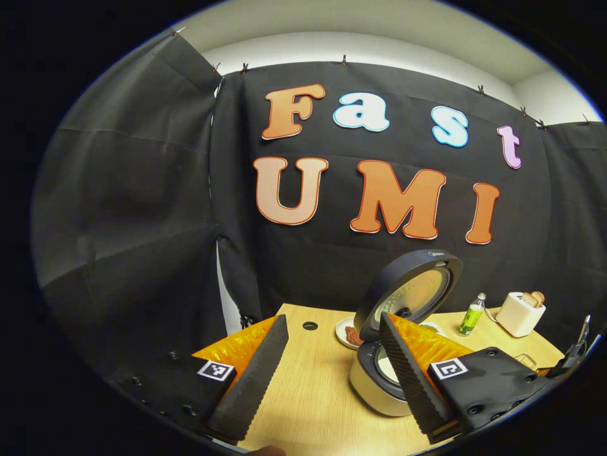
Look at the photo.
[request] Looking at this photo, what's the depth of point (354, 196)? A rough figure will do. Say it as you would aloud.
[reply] Seventy-four centimetres
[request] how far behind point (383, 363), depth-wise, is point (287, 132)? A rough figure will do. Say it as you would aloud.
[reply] Forty-four centimetres
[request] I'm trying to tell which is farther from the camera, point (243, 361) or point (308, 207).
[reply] Point (308, 207)
